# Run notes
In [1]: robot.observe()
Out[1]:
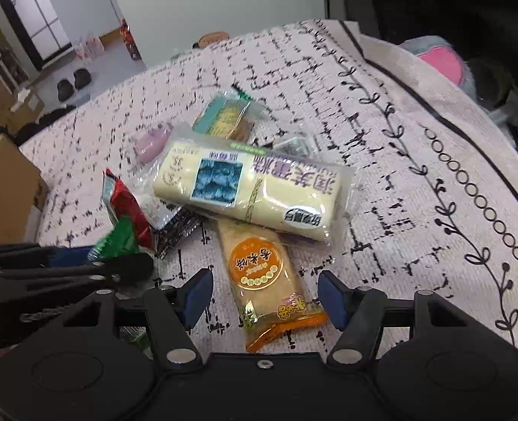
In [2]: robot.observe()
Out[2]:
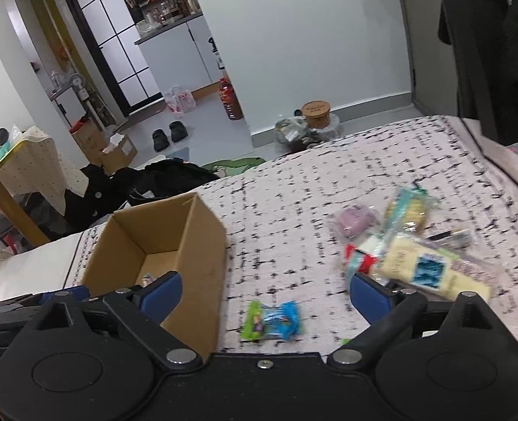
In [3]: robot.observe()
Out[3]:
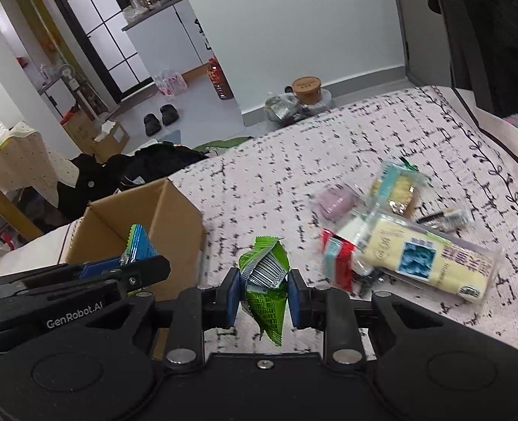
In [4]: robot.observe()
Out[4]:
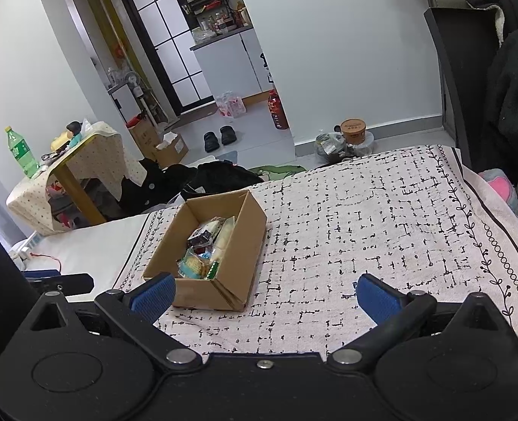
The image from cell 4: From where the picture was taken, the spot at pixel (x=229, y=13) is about 2.312 m away.
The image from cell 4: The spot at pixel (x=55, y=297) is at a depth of 0.075 m.
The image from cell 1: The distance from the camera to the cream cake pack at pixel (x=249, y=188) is 0.158 m.
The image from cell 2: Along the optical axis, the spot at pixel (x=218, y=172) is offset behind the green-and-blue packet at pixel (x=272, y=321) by 1.146 m.
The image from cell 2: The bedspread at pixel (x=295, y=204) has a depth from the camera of 0.398 m.
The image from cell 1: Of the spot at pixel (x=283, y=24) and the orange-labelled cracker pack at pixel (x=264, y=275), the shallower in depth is the orange-labelled cracker pack at pixel (x=264, y=275).
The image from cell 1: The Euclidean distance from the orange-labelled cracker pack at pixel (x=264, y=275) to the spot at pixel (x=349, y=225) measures 0.060 m.
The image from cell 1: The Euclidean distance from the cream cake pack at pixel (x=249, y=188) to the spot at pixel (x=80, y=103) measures 1.678 m.
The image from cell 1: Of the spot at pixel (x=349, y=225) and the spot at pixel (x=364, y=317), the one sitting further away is the spot at pixel (x=349, y=225).
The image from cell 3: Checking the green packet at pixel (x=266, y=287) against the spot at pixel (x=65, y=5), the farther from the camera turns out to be the spot at pixel (x=65, y=5).
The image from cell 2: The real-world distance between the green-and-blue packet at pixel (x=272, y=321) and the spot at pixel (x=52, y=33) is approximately 3.521 m.
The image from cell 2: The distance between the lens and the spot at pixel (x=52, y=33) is 2.010 m.
